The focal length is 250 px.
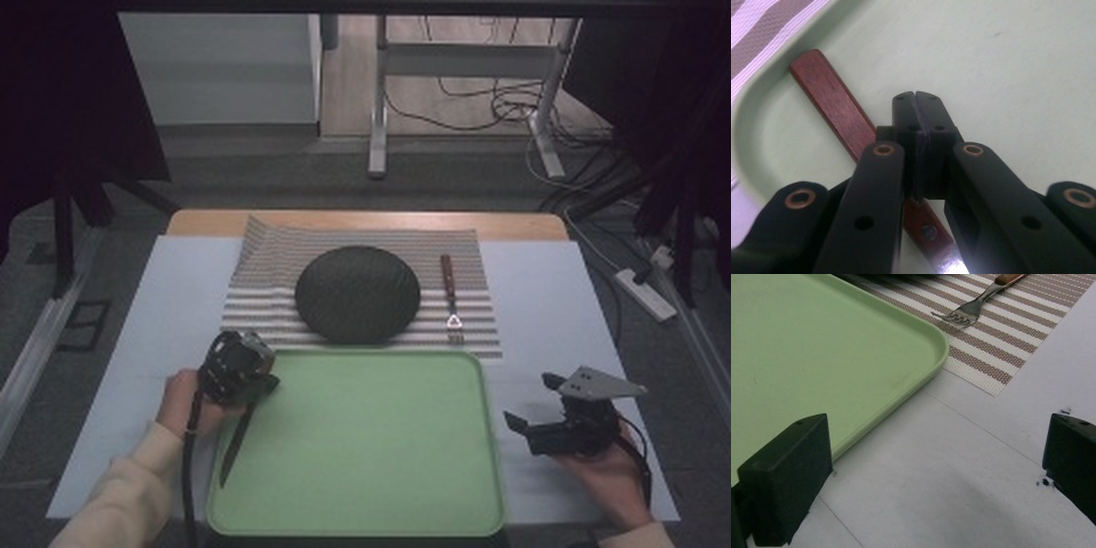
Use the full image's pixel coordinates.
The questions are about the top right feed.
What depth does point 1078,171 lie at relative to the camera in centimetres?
11.5

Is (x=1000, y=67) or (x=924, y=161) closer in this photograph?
(x=924, y=161)

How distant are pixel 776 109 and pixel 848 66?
0.038 meters

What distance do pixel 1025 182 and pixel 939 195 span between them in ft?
0.158

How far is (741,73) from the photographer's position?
4.30 inches

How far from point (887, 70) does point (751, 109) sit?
0.201 ft

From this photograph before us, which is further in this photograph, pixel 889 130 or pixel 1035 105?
pixel 1035 105

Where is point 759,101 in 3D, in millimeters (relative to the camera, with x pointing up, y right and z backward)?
(15, -66, -102)

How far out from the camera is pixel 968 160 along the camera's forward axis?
0.073 metres

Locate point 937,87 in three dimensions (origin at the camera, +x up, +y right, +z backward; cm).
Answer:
(2.3, 1.1, -11.4)

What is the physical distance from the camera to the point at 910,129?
3.20 inches

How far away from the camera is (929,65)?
115mm

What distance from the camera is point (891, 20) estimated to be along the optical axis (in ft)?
0.382

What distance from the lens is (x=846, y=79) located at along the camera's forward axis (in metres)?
0.111

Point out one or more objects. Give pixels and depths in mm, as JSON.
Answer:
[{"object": "wood-handled knife", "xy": [837, 112], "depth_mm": 103}]

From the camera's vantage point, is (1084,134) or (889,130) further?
(1084,134)

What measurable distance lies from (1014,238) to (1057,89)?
9.5 cm

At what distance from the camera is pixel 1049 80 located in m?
0.120
